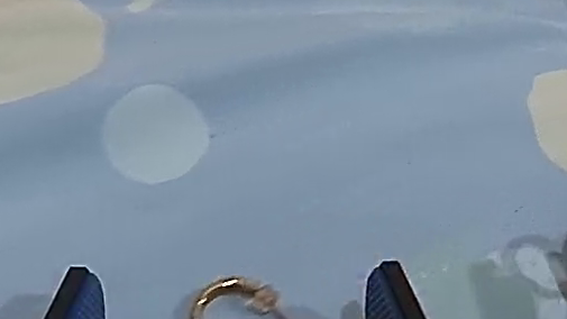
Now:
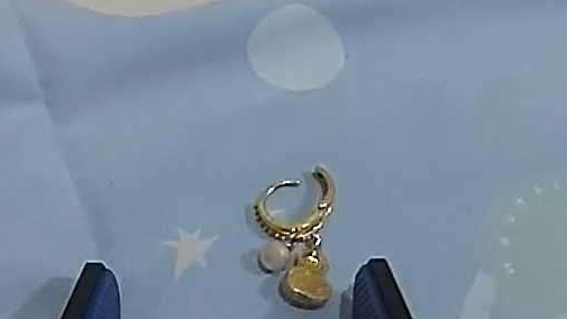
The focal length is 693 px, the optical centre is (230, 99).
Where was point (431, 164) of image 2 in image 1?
[301, 252]
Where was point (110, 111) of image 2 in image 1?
out of view
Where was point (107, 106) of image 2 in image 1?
out of view
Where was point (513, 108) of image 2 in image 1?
[399, 179]
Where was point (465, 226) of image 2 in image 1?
out of view
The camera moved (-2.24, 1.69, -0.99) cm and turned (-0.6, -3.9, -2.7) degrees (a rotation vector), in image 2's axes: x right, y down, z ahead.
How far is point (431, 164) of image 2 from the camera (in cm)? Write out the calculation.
Same point in image 1: (301, 252)
Lens distortion: too large to triangulate
Estimated depth ~ 15.3 cm
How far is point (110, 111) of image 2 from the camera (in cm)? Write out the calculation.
Same point in image 1: out of view, so can't triangulate
Estimated depth ~ 15.2 cm
